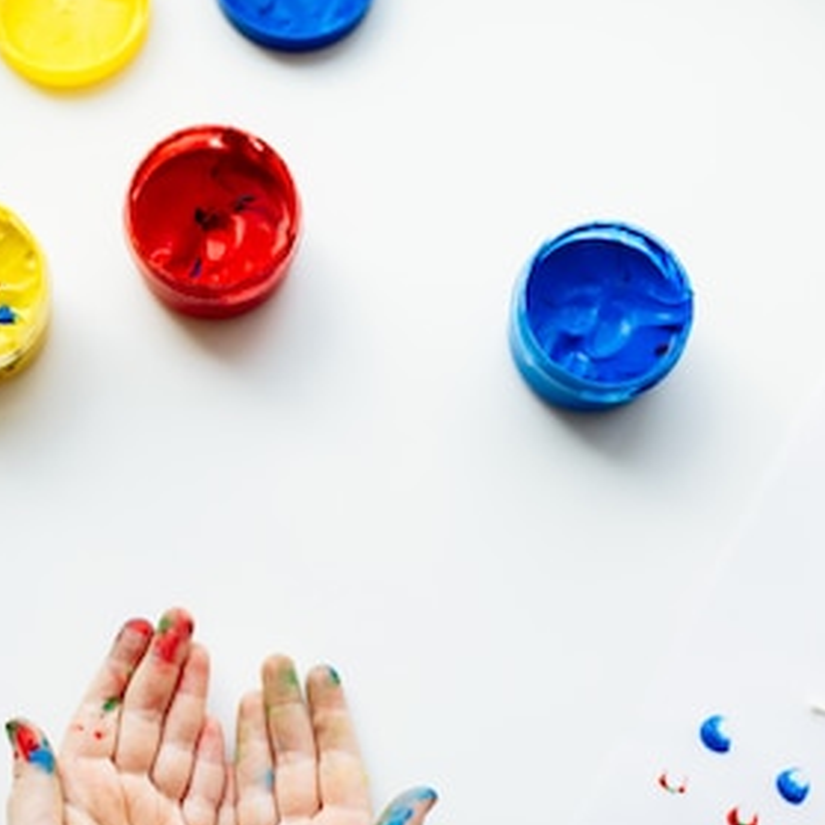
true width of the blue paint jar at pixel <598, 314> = 5 cm
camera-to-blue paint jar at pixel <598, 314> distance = 37 cm
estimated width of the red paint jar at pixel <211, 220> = 5 cm
